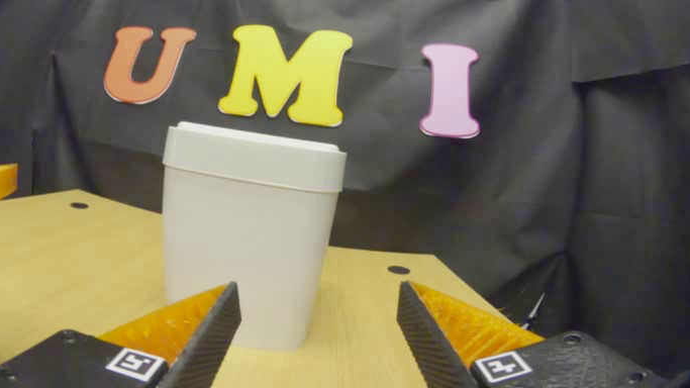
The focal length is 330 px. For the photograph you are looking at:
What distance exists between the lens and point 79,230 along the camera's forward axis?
19.23 inches

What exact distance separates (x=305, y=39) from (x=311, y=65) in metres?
0.088

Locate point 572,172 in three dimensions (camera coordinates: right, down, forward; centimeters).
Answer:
(67.3, -4.2, 78.2)

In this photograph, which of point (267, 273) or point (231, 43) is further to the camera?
point (231, 43)

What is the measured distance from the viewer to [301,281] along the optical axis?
320 millimetres

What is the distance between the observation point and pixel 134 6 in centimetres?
73.3

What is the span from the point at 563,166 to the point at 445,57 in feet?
1.631

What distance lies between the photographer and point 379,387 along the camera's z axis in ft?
0.939

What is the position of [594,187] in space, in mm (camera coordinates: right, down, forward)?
(696, 14, 702)

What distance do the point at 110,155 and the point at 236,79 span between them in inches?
19.09

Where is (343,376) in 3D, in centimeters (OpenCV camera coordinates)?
(0.2, 23.0, 30.3)

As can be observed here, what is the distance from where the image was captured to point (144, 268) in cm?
44.7

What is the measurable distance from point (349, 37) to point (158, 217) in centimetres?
74.8

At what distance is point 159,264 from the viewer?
48.2 cm

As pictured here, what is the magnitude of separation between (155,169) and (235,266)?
2.243ft

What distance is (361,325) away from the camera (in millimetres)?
424

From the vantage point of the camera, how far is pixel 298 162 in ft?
0.939

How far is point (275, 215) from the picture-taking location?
11.68 inches

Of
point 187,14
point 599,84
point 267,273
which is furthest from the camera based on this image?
point 187,14

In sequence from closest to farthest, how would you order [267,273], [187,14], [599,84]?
[267,273], [599,84], [187,14]

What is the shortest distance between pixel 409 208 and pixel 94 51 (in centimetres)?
113.9

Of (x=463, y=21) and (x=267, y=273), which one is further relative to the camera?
(x=463, y=21)

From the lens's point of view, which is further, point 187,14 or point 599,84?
point 187,14
